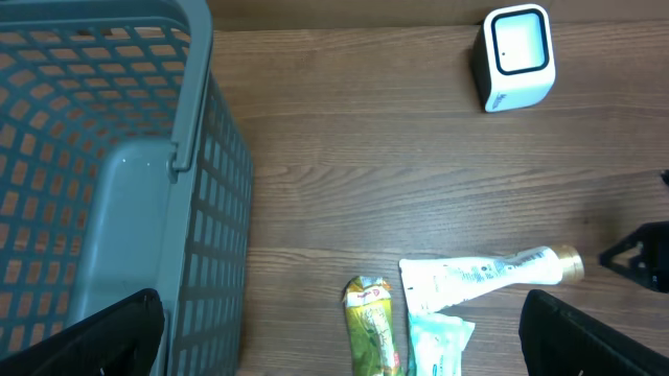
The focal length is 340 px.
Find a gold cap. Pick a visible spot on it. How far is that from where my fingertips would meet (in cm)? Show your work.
Where the fingertips would meet: pixel (333, 309), depth: about 9.5 cm
Gold cap: pixel (566, 251), depth: about 43.7 cm
Forward = object depth - fingertip depth = 43.7 - 9.5 = 34.2 cm
Right of the fingertips: about 30.0 cm
Down from the fingertips: about 4.7 cm
Distance = sqrt(forward^2 + right^2 + down^2) = sqrt(34.2^2 + 30.0^2 + 4.7^2) = 45.7 cm
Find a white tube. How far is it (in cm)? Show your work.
Position in the image: (444, 281)
Edges: (403, 287), (582, 271)
Apparent span = sqrt((582 - 403)^2 + (287 - 271)^2) = 180 px
Real span: about 22.6 cm
Depth = focal length * real span / apparent span = 340 * 22.6 / 180 = 42.7 cm
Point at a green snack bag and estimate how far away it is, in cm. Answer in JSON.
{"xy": [368, 307], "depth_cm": 42.1}
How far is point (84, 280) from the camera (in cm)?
45.8
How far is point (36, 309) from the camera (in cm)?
39.5
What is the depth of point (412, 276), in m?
0.458
